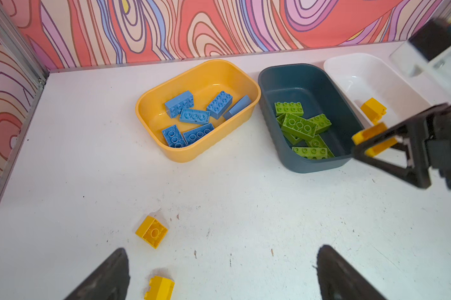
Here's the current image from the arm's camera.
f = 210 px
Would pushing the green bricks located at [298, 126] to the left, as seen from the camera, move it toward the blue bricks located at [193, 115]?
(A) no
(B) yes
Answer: (B) yes
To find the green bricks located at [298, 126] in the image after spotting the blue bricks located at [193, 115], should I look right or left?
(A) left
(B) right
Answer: (B) right
